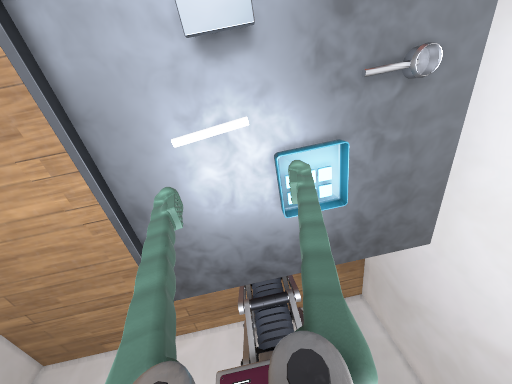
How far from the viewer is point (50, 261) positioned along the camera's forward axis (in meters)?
1.555

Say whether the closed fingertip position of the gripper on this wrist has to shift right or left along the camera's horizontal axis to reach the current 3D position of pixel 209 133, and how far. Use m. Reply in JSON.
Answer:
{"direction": "left", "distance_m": 0.074}

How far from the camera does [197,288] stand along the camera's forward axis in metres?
0.585

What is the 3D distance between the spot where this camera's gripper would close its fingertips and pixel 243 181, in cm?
28.2

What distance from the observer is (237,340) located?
1982mm

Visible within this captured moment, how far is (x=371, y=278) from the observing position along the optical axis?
6.209 ft

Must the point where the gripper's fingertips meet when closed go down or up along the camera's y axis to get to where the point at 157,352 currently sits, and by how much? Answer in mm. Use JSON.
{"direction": "down", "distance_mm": 52}

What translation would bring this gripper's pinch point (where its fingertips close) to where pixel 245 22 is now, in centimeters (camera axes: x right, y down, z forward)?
(0.3, -25.3, 11.9)

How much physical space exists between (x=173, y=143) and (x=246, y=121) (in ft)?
0.502

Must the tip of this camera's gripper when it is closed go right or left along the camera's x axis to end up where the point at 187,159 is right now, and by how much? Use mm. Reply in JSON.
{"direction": "left", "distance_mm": 131}

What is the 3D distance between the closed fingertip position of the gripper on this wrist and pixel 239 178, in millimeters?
279

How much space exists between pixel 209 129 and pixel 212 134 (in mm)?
11

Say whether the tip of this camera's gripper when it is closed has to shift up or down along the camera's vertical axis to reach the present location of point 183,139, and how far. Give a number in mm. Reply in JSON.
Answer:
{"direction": "up", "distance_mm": 99}

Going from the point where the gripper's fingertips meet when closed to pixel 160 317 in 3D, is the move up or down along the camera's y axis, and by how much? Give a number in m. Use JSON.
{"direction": "down", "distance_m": 0.048}

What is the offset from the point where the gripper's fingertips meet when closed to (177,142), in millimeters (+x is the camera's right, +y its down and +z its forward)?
(-139, -93, 211)

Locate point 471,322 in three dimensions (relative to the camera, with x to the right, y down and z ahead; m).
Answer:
(1.124, 0.680, 0.995)

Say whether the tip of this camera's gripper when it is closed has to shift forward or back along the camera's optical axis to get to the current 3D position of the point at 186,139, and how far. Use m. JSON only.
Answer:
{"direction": "forward", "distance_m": 0.211}

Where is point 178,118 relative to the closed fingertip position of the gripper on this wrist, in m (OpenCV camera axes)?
(-0.136, -0.141, 0.209)

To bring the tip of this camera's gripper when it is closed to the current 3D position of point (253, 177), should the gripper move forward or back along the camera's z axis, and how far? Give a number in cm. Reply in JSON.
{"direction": "forward", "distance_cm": 27.9}
